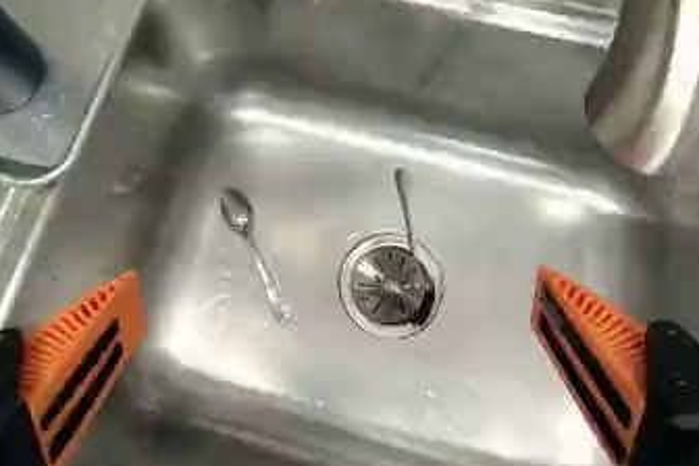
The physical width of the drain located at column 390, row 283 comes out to 10.9 centimetres.
